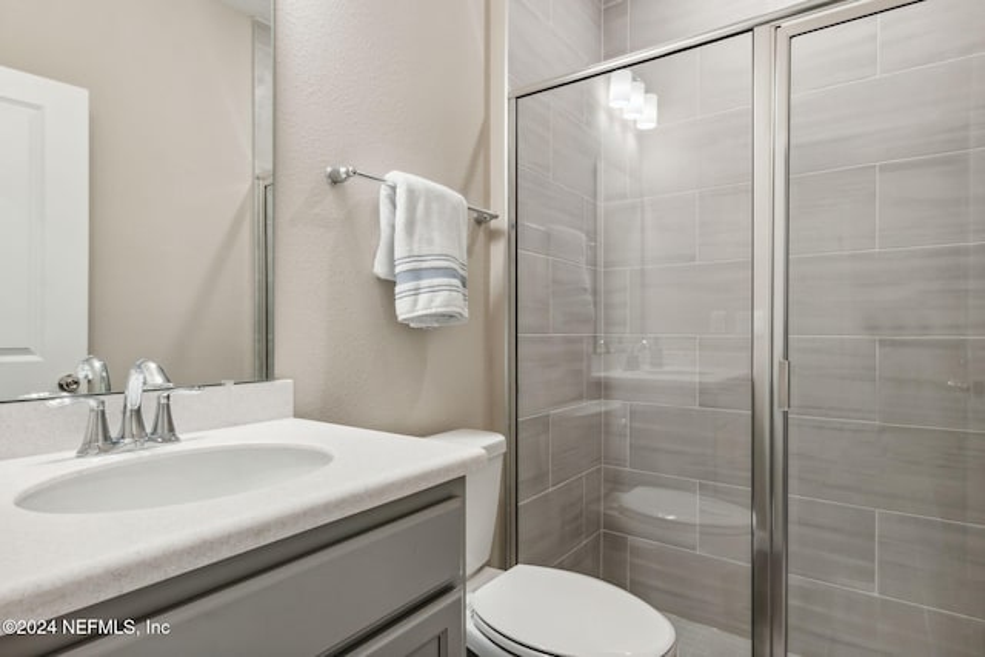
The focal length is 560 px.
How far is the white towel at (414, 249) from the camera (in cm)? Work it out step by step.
Edge pixels: (419, 176), (419, 328)
True span: about 37.2 cm
Apparent span = 328 - 176 = 152 px
Distance = focal length * true span / apparent span = 560 * 37.2 / 152 = 137.1 cm
